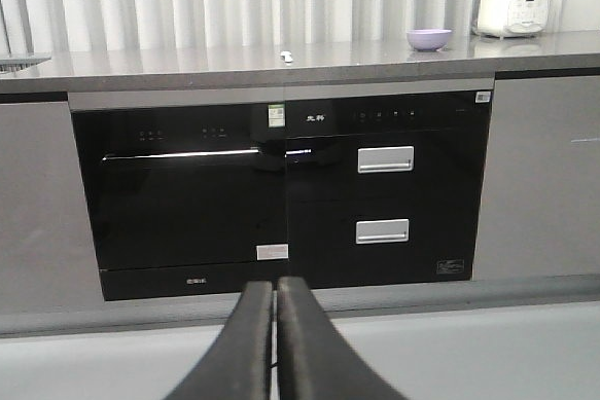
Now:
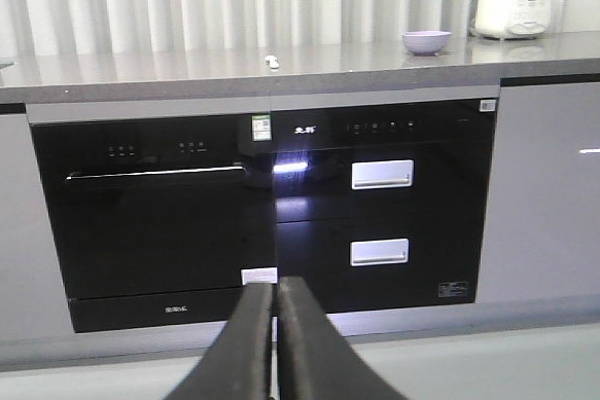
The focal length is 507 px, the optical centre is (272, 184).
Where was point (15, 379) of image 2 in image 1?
[52, 342]
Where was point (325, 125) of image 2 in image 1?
[334, 114]
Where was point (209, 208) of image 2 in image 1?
[228, 188]
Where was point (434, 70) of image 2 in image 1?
[434, 64]
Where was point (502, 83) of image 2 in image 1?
[496, 77]
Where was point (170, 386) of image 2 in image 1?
[191, 349]
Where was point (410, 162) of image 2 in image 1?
[410, 149]
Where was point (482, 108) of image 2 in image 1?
[477, 99]
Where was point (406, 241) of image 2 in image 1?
[406, 221]
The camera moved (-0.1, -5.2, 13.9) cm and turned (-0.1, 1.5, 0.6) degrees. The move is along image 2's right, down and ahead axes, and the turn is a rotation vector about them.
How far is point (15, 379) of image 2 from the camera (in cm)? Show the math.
Same point in image 1: (52, 342)
Lens distortion: small
Corrected for the turn = (52, 342) rotated by (0.1, -1.5, -0.6) degrees = (38, 345)
Parallax in y = 345 - 379 = -34 px
Pixels from centre = 345 - 184 = 161 px
Depth = (focal length * move down - pixels from centre * move ahead) / parallax = (507 * (-5.2) - 161 * 13.9) / (-34) = (-2636.4 - 2237.9) / (-34) = -4874.3 / (-34) = 143.4 cm
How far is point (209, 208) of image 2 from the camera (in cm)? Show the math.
Same point in image 1: (228, 188)
Lens distortion: small
Corrected for the turn = (228, 188) rotated by (0.1, -1.5, -0.6) degrees = (215, 188)
Parallax in y = 188 - 208 = -20 px
Pixels from centre = 188 - 184 = 4 px
Depth = (focal length * move down - pixels from centre * move ahead) / parallax = (507 * (-5.2) - 4 * 13.9) / (-20) = (-2636.4 - 55.6) / (-20) = -2692 / (-20) = 134.6 cm
